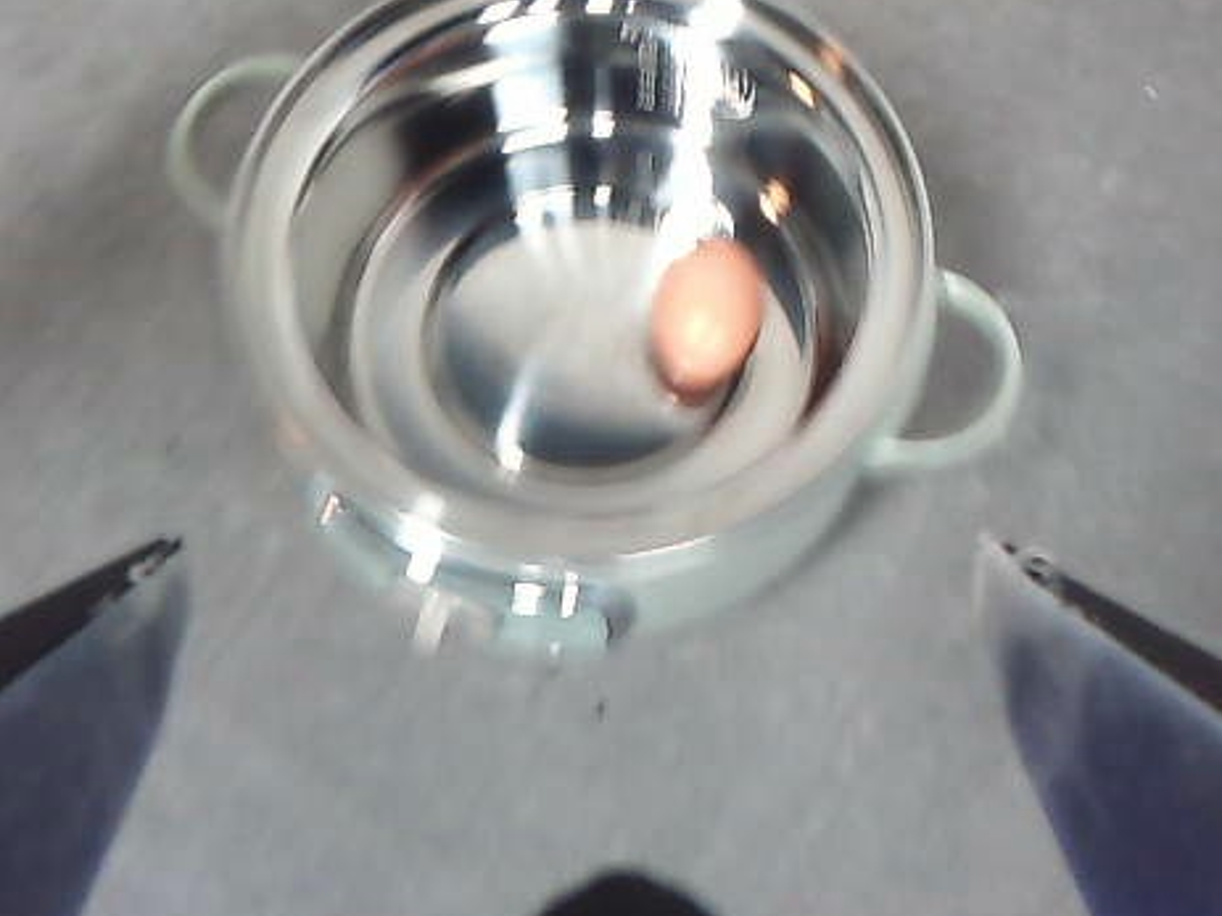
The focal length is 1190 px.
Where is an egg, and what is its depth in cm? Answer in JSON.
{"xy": [708, 302], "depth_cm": 46.8}
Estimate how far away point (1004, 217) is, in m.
0.549
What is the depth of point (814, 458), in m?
0.372
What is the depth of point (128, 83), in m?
0.581
